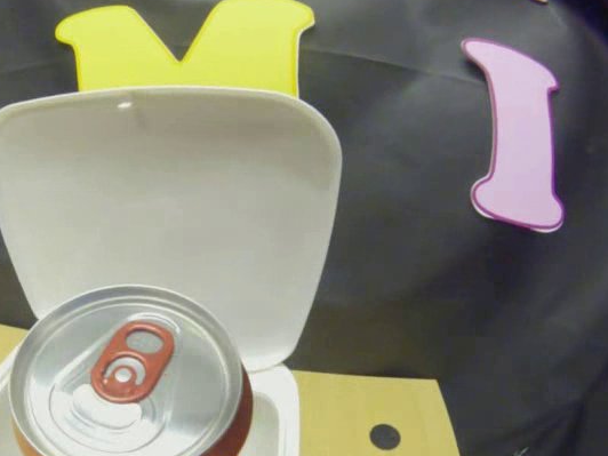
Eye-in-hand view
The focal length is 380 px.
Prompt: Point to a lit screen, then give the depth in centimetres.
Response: I can't answer that: there isn't a lit screen in the photo.

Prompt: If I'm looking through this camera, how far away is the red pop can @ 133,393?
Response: 8.0 centimetres

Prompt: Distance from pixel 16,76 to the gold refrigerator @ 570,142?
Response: There isn't a gold refrigerator in this view.

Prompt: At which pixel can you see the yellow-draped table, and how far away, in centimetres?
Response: I don't see the yellow-draped table anywhere in the frame.

